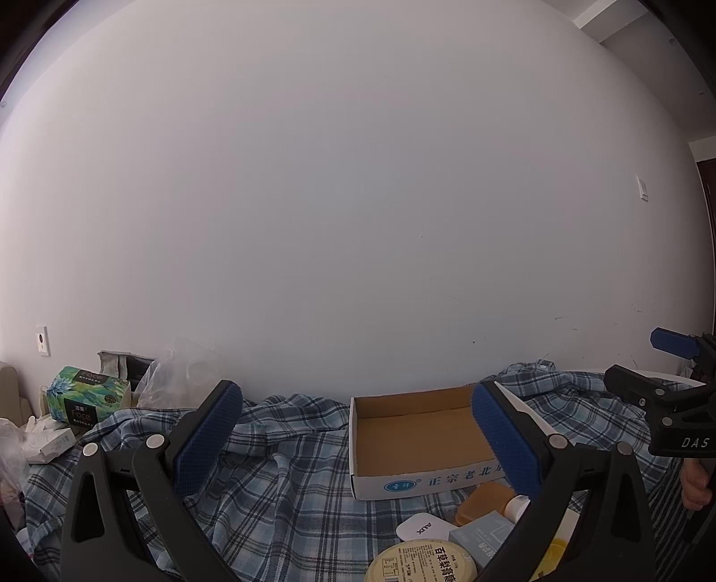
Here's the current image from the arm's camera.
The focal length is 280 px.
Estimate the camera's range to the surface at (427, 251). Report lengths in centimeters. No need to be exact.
The camera is 50 centimeters from the surface at (427, 251).
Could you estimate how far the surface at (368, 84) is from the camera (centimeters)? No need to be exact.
The camera is 49 centimeters from the surface at (368, 84).
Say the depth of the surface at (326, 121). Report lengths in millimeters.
Its depth is about 483 millimeters.
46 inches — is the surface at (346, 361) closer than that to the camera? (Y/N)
Y
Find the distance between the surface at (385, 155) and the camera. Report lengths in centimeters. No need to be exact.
It's roughly 50 centimeters from the lens.
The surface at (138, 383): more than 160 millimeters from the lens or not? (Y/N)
Y
